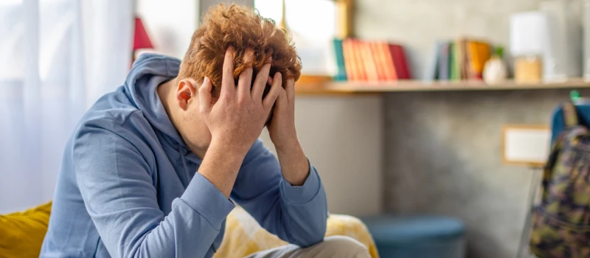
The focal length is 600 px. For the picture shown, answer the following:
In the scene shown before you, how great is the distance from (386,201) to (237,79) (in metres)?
2.70

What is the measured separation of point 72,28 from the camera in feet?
6.77

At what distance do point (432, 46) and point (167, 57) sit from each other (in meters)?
2.29

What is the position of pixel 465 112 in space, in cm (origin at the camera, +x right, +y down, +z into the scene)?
(94, -9, 334)

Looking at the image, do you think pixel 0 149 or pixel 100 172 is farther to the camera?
pixel 0 149

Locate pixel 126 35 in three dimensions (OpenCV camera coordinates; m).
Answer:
(-0.63, -0.35, 2.27)

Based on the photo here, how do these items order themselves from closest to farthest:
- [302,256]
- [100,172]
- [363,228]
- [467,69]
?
[100,172]
[302,256]
[363,228]
[467,69]

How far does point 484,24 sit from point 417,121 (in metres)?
0.66

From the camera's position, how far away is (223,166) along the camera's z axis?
111 cm

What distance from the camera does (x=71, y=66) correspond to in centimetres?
207

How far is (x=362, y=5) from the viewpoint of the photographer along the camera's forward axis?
359 centimetres

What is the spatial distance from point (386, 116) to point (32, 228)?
253 cm

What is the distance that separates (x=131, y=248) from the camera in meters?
1.05

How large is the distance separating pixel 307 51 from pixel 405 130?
0.76 m

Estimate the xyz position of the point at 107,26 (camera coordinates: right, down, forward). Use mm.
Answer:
(-686, -376, 2207)

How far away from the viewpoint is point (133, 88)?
1.28 m

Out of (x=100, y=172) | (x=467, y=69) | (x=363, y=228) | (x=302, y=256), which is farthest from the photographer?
(x=467, y=69)

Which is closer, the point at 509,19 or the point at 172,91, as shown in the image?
the point at 172,91

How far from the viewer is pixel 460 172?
338 centimetres

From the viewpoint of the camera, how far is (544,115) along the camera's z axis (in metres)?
3.09

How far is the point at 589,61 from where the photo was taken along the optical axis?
276cm

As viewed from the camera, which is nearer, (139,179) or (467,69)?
(139,179)
